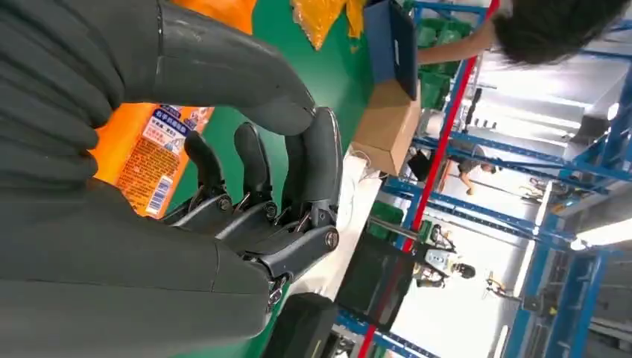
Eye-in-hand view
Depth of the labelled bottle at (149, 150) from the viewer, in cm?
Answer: 25.3
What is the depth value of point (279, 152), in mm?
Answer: 562
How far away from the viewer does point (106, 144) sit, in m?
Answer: 0.226
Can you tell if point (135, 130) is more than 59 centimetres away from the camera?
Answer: no
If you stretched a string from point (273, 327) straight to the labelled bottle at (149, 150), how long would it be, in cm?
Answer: 66.1
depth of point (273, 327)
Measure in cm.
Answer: 79.0
